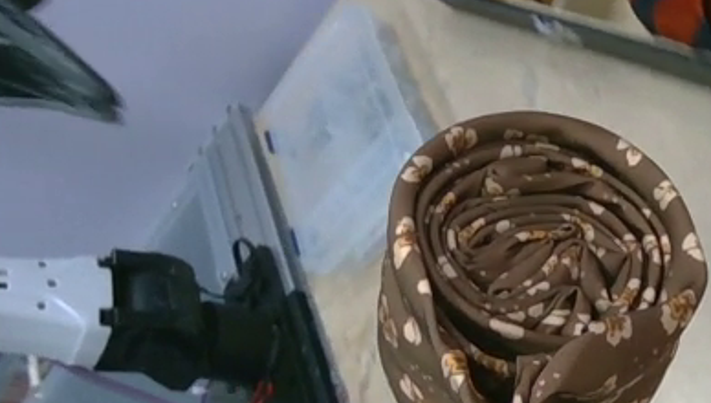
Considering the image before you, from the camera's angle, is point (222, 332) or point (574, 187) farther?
point (222, 332)

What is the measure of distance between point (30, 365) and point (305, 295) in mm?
580

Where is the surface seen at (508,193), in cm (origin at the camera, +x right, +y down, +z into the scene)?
(3.1, -0.2, 16.1)

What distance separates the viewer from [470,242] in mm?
150

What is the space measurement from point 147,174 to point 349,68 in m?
0.34

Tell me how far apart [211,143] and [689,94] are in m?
0.58

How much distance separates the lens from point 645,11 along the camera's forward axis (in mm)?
392

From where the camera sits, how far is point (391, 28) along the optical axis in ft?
2.32

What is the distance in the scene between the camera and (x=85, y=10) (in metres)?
0.78

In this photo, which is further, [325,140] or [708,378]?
[325,140]

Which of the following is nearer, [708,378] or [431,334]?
[431,334]

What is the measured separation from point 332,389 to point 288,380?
42mm

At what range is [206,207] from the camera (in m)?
0.87

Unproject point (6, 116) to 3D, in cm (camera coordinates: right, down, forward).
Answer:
(-31.8, -7.8, 83.5)

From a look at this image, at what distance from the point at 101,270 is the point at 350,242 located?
0.17 m

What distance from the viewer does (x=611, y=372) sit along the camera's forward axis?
12.4 cm

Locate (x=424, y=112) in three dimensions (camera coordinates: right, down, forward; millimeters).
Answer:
(55, -69, 633)

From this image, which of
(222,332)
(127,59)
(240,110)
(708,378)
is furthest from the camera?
(240,110)

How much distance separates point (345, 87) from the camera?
0.66 metres

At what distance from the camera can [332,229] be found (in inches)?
24.24

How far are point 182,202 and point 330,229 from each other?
352 millimetres

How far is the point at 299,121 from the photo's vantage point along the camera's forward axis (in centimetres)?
71.0

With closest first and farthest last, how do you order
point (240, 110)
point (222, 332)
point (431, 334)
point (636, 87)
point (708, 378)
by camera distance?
point (431, 334)
point (708, 378)
point (636, 87)
point (222, 332)
point (240, 110)
